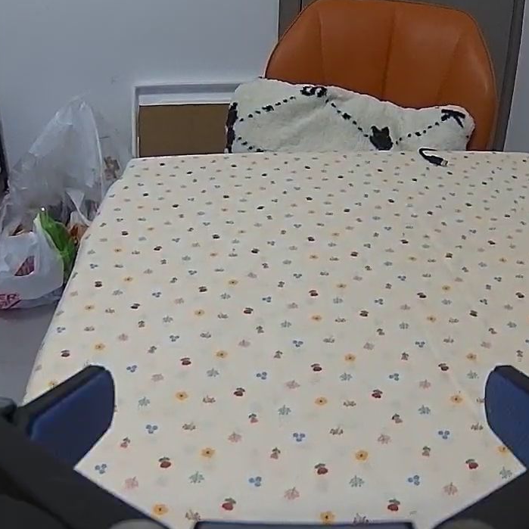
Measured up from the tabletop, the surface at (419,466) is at 0.0 centimetres.
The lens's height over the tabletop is 26.0 centimetres.
